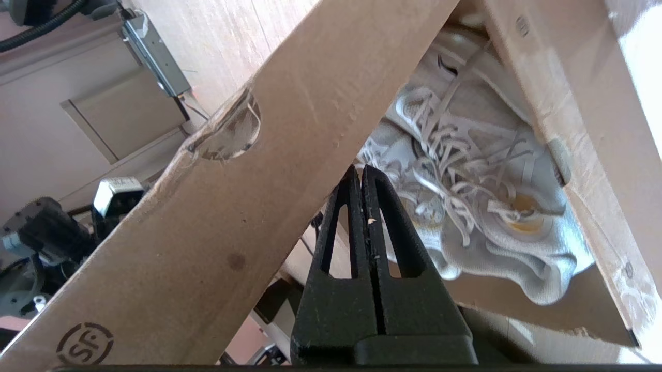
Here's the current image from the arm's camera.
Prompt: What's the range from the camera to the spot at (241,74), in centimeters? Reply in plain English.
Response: 63.3cm or so.

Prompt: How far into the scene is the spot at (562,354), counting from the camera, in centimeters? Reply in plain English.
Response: It's about 46.9cm away.

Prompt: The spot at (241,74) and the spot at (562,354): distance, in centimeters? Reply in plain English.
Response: Best guess: 69.5cm.

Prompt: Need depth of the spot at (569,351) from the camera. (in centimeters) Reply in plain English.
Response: 46.0cm.

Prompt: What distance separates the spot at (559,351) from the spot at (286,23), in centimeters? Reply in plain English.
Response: About 60.1cm, straight-line.

